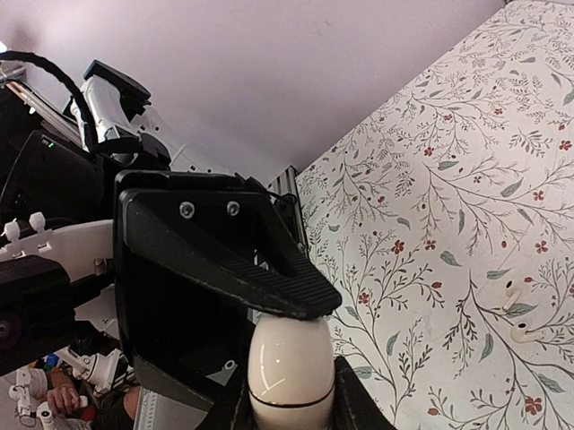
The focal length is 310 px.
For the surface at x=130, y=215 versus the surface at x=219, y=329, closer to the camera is the surface at x=130, y=215.
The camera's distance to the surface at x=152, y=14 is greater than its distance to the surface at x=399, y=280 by 17.1 centimeters.
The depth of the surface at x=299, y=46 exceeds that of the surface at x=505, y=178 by 28.8 centimeters.
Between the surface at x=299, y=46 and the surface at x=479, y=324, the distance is 59.7 centimeters.
